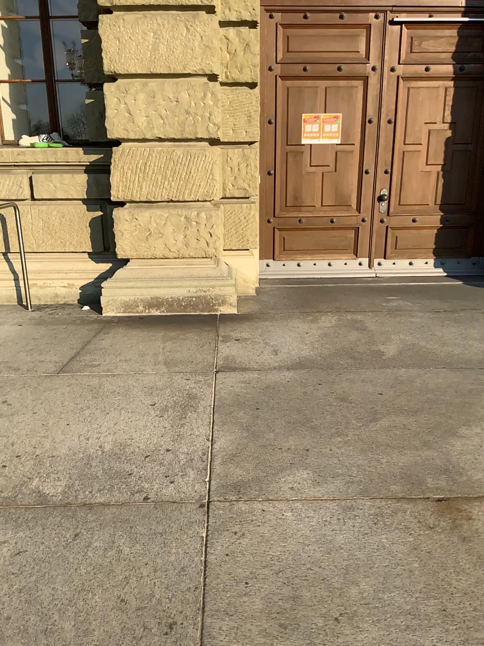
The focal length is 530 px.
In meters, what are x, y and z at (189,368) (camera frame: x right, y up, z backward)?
(-0.34, -0.35, -3.54)

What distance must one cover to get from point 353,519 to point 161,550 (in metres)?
0.73

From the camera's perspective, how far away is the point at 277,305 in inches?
192

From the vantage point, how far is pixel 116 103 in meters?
4.46

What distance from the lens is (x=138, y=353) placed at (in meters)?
3.81

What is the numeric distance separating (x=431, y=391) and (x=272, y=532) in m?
1.58

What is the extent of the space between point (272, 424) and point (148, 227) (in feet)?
8.51

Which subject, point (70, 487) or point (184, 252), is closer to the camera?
point (70, 487)

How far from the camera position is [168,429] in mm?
2764

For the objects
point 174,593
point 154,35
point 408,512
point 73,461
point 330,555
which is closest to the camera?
point 174,593

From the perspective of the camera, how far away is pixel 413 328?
13.9ft

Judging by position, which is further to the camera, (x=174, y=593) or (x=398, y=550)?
(x=398, y=550)

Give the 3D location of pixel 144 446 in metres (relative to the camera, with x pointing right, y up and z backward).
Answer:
(-0.47, -0.63, -2.59)

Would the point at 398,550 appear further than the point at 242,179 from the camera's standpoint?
No

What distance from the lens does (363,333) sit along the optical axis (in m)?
4.16

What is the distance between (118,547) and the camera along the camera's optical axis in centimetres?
191

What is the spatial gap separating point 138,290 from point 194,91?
1.74 m

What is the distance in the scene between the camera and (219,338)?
13.5 feet

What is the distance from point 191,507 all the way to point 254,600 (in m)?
0.53

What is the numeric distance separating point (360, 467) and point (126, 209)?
326 cm

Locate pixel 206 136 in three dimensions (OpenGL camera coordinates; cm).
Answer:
(-29, 152, -453)

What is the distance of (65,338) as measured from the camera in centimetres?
414

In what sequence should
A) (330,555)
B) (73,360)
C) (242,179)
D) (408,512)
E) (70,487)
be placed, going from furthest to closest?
(242,179)
(73,360)
(70,487)
(408,512)
(330,555)
